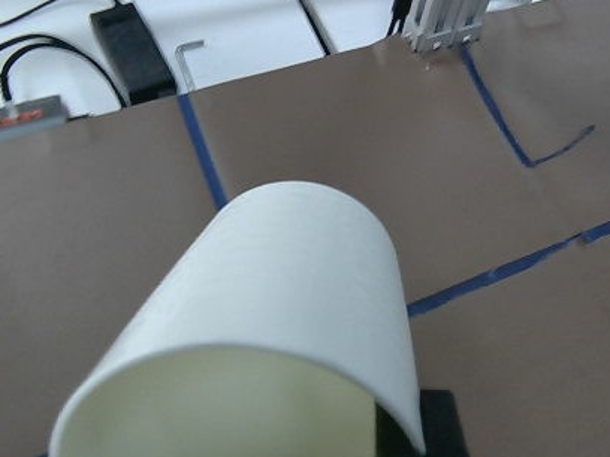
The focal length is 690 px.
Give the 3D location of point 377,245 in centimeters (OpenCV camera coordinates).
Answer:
(2.0, 0.5, 18.7)

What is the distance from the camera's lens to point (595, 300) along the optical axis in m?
0.532

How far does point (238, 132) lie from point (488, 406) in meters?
0.310

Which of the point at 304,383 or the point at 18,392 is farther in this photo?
the point at 18,392

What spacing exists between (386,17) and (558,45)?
0.718 feet

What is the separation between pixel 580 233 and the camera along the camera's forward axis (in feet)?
1.865

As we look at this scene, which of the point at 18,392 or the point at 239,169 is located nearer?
the point at 18,392

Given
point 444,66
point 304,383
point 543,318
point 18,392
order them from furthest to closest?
1. point 444,66
2. point 543,318
3. point 18,392
4. point 304,383

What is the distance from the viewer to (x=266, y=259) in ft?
0.515

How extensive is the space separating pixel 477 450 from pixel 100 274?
0.976ft

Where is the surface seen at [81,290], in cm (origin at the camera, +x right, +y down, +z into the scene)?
(-16.1, 4.4, 52.5)

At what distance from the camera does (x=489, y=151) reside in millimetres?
619

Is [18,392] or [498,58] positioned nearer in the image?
[18,392]

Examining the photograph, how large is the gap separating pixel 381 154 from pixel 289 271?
466 mm

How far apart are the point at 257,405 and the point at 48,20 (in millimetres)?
696

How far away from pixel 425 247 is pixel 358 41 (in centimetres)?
34.0

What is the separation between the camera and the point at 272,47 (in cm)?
77.8

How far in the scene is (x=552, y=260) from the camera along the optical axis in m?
0.554

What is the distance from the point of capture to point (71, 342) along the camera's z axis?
1.641 feet

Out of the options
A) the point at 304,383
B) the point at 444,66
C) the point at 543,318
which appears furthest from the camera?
the point at 444,66

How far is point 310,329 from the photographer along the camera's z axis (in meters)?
0.135

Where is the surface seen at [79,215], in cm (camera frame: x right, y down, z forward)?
(-17.6, -1.1, 56.5)

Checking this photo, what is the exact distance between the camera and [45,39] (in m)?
0.757
